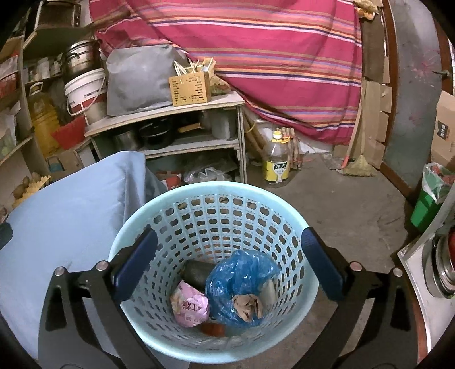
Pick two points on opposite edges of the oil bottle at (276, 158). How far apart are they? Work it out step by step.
Real size ≈ 15.2 cm
Endpoints: (263, 158), (289, 158)
Size in pixels = 289 - 263 = 26 px
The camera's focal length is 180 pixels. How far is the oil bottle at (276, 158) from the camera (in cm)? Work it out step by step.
Depth = focal length * real size / size in pixels = 180 * 15.2 / 26 = 105.2 cm
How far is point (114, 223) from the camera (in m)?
0.24
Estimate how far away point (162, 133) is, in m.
0.77
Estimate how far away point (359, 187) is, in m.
0.96
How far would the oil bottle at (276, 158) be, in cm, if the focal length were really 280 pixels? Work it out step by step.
Depth = focal length * real size / size in pixels = 280 * 15.2 / 26 = 163.7 cm
